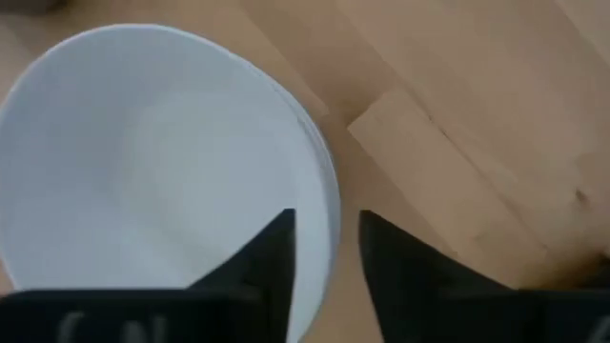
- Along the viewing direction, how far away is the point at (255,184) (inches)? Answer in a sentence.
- It's about 6.2 in away.
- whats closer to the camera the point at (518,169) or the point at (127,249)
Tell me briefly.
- The point at (127,249), I think.
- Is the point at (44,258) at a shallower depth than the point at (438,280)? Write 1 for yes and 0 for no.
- 0
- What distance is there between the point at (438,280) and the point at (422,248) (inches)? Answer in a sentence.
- My estimate is 0.6 in.
